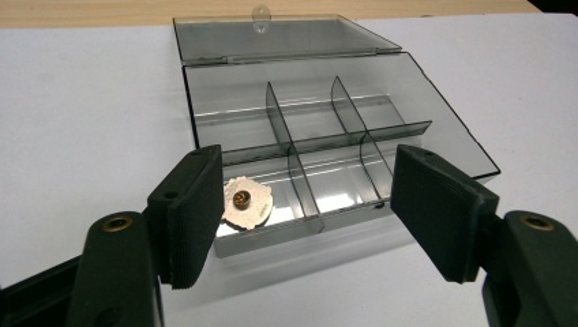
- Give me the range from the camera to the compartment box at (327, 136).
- Looks like 207 millimetres.
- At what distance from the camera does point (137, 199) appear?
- Roughly 184 millimetres.
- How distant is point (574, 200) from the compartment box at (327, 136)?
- Around 222 millimetres, point to point.
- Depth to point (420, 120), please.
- It's roughly 244 millimetres from the lens.
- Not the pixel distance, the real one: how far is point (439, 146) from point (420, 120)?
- Straight line: 28 millimetres.
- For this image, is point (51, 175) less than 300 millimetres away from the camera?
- yes
